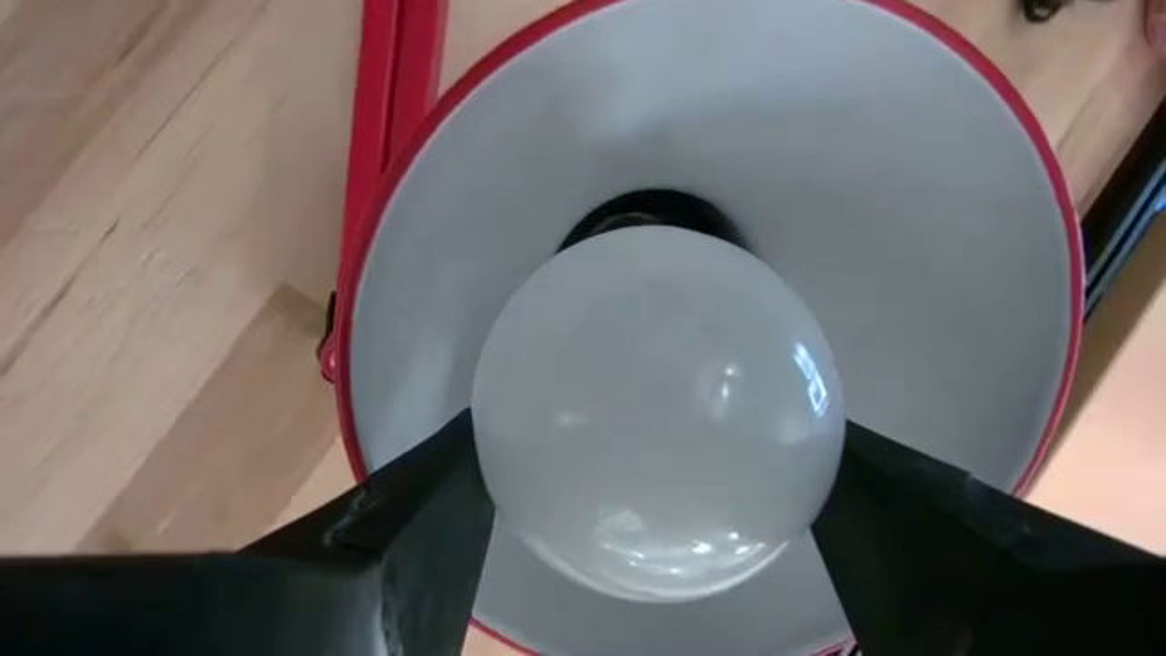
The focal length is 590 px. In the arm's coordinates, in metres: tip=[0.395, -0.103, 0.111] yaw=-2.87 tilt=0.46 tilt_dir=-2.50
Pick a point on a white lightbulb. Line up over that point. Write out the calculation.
White lightbulb: at (658, 420)
Going straight down, the gripper lands at: (649, 429)
Gap right in the image ≈ -0.013 m
Gap up in the image ≈ 0.012 m
Image right, in the arm's axes = (cos(yaw), sin(yaw)) = (cos(-2.87), sin(-2.87)) = (-0.963, -0.268)
Image up, in the arm's axes = (-sin(yaw), cos(yaw)) = (0.268, -0.963)
Move = gap right * image right + gap up * image up = -0.013 * (-0.963, -0.268) + 0.012 * (0.268, -0.963) = (0.016, -0.008) m
Target = tip + move = (0.395, -0.103) + (0.016, -0.008) = (0.411, -0.111) m
Distance to move = sqrt(0.016^2 + (-0.008)^2) = 0.018 m
Lined up before the move (within 0.02 m)? 0.018 < 0.02, so yes
